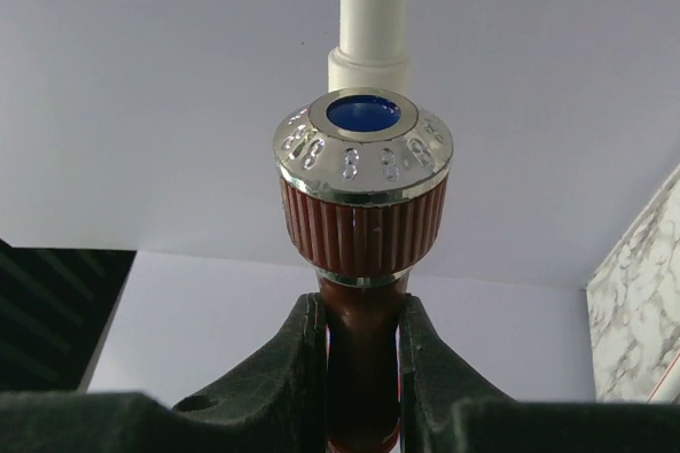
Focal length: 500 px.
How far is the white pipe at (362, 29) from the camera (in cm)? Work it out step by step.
Actual span: about 2.4 cm
Endpoints: (340, 29), (405, 29)
Span in the image = 405 - 340 = 65 px
Depth = focal length * actual span / span in the image = 500 * 2.4 / 65 = 18.5 cm
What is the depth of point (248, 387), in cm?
8.0
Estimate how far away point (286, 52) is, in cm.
55.6
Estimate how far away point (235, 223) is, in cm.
89.1
